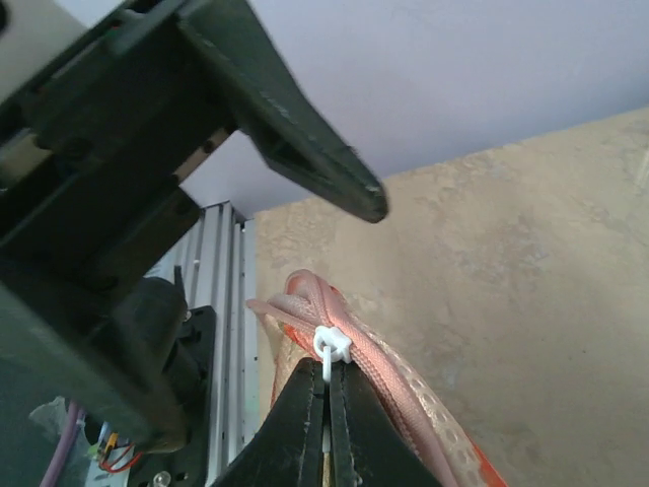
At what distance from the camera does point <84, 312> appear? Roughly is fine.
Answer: about 12cm
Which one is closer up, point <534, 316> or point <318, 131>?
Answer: point <318, 131>
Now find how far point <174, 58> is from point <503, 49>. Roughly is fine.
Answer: about 54cm
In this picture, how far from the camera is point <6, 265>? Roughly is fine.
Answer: about 11cm
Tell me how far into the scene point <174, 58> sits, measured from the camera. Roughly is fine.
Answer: about 12cm
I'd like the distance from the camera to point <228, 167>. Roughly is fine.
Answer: about 60cm
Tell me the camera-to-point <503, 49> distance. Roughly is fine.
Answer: about 53cm
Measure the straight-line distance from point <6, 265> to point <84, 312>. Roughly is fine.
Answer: about 3cm
